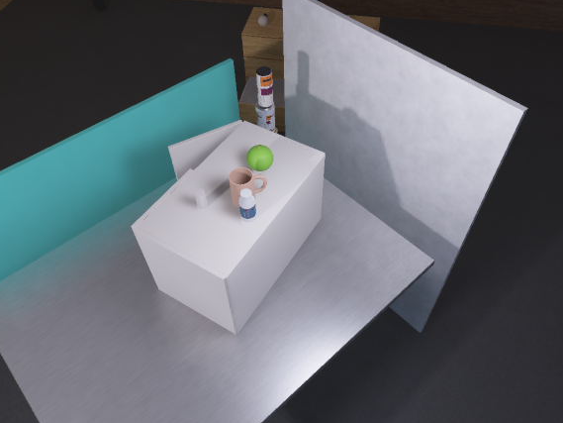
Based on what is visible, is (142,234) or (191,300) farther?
(191,300)

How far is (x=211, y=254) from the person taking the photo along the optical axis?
1222 millimetres

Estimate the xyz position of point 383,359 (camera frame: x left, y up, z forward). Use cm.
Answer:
(-46.4, -67.2, 213.5)

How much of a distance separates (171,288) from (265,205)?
0.40 metres

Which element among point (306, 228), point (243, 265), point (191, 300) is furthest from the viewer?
point (306, 228)

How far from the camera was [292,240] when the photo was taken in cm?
150.5

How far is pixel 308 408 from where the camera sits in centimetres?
200.5

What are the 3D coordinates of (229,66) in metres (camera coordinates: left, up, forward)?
(0.208, 0.572, 1.892)

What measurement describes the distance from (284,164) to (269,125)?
34.6 centimetres

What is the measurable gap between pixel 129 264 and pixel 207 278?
47.4cm

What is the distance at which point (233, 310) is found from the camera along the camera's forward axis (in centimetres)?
130.5

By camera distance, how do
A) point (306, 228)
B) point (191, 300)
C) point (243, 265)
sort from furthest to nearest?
point (306, 228)
point (191, 300)
point (243, 265)

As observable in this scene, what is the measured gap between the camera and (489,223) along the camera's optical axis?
2618mm

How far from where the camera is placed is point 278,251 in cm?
143.2

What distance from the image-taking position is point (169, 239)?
1.25 meters

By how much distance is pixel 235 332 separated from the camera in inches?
55.30

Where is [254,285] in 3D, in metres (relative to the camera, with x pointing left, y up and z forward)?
(0.078, -0.216, 1.373)

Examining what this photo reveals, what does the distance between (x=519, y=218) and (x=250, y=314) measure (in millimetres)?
1886

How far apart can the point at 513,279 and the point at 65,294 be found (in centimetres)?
206.0

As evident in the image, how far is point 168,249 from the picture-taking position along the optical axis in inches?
48.60

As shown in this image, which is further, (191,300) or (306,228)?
(306,228)

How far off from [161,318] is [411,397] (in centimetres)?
118.9
